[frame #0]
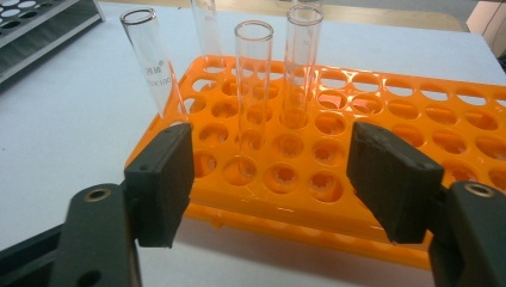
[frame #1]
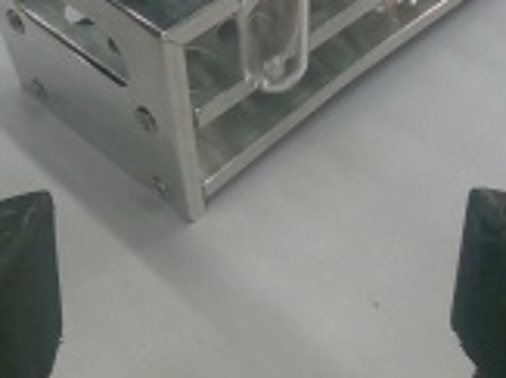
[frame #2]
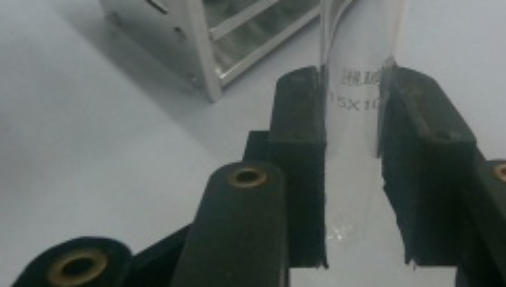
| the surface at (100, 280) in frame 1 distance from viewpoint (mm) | 203 |
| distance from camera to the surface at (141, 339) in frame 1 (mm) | 189 |
